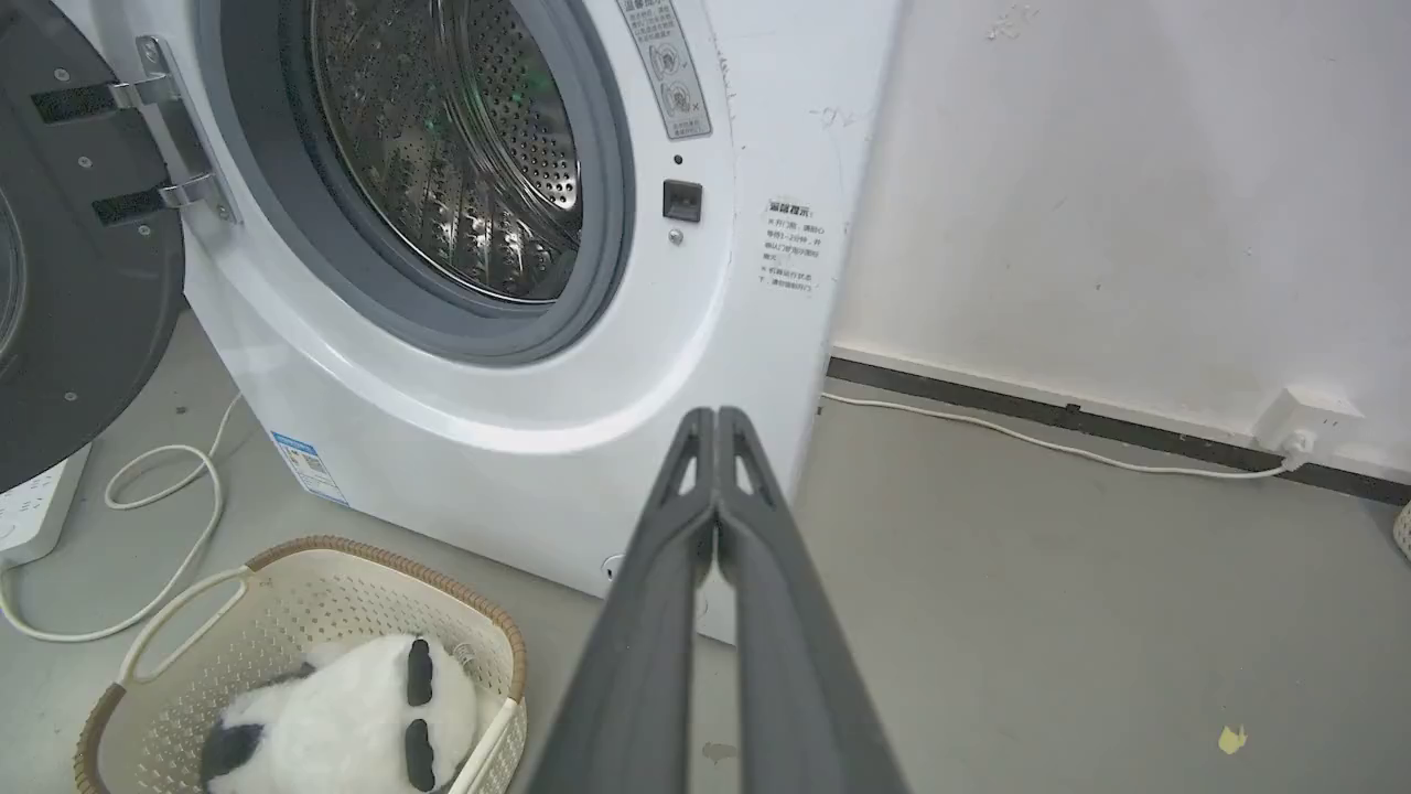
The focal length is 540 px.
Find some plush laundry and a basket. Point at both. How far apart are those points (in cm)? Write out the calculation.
Plush laundry: pixel (353, 718), depth ≈ 40.7 cm
Basket: pixel (332, 549), depth ≈ 49.7 cm
Difference across the image ≈ 13.0 cm
Depth difference = 49.7 − 40.7 = 9.0 cm
Total distance = √(difference across the image² + depth difference²) = √(13.0² + 9.0²) = 15.8 cm
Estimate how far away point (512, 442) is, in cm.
47.9
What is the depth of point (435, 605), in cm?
49.3
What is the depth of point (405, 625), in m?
0.545
